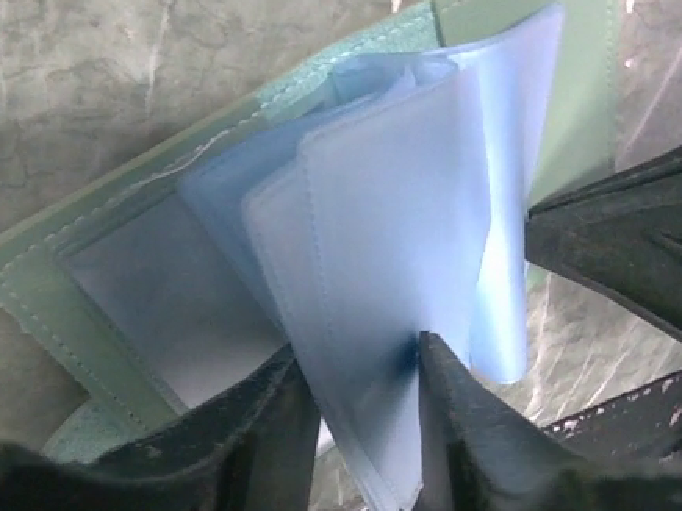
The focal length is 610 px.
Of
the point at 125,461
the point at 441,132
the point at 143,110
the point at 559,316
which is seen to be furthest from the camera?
the point at 559,316

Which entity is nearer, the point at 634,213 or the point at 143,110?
the point at 143,110

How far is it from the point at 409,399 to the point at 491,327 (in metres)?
0.04

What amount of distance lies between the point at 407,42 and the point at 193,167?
2.20 inches

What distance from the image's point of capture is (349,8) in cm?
12.9

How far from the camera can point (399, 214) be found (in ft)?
0.45

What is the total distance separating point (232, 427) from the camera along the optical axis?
0.09 m

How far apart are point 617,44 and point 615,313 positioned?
11.5 cm

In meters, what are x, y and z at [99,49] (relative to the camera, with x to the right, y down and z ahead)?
(-0.041, -0.035, 0.108)

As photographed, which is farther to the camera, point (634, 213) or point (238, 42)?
point (634, 213)

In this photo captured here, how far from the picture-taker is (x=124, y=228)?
123 mm

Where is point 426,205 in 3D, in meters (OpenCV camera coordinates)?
(0.020, -0.011, 0.140)

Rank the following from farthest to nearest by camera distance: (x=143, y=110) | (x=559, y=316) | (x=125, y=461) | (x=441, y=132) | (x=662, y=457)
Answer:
1. (x=662, y=457)
2. (x=559, y=316)
3. (x=441, y=132)
4. (x=143, y=110)
5. (x=125, y=461)

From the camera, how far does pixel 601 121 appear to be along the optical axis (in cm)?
18.7

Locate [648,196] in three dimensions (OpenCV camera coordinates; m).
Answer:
(0.079, -0.015, 0.151)

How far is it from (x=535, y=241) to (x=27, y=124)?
0.415 feet

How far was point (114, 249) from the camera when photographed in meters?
0.12

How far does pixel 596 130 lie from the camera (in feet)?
0.61

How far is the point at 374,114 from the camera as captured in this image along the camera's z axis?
0.12m

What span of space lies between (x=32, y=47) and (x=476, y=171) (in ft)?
0.31

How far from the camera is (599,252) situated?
0.16 metres

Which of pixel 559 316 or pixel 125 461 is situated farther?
pixel 559 316

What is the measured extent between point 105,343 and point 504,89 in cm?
10.7
